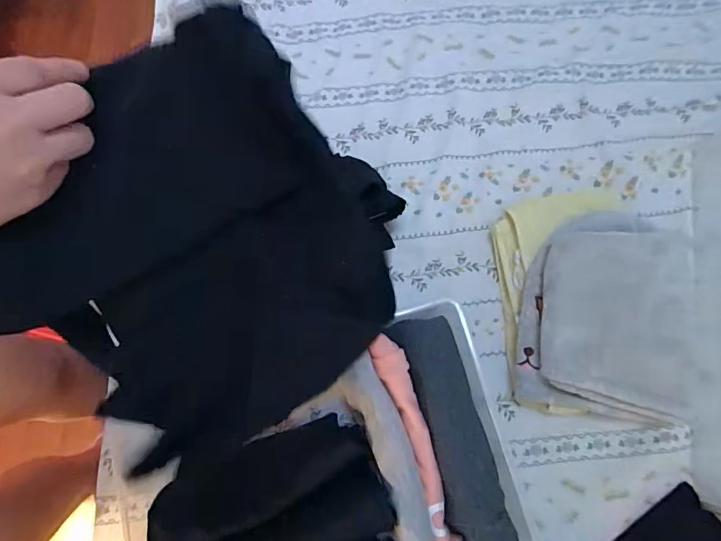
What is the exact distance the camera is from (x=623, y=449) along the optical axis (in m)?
0.497

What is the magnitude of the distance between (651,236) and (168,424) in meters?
0.492

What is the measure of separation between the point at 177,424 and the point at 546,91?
585 mm

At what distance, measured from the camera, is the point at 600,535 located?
47.5 cm

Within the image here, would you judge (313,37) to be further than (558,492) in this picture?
Yes

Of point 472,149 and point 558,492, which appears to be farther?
point 472,149

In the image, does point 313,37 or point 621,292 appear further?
point 313,37

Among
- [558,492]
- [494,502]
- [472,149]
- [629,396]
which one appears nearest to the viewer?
[494,502]

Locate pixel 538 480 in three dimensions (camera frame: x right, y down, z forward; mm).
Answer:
(191, 226, 490)

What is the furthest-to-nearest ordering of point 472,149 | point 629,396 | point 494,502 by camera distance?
point 472,149 > point 629,396 > point 494,502

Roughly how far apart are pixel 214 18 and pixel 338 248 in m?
0.185

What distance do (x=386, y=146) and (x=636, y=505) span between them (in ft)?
1.626

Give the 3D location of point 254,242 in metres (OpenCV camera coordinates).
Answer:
(-0.071, -0.019, 0.308)

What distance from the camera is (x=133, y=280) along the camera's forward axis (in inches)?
11.20

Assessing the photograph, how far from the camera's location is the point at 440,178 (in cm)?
57.9

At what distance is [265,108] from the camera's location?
0.298 m

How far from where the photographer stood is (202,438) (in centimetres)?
31.2

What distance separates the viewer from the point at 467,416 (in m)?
0.396

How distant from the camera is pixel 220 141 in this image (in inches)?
11.73

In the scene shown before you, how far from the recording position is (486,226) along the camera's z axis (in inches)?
22.00

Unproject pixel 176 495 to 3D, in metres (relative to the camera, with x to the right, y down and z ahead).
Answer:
(-0.159, 0.195, 0.396)

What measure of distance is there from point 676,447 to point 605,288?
196 millimetres

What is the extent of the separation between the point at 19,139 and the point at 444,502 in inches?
15.66
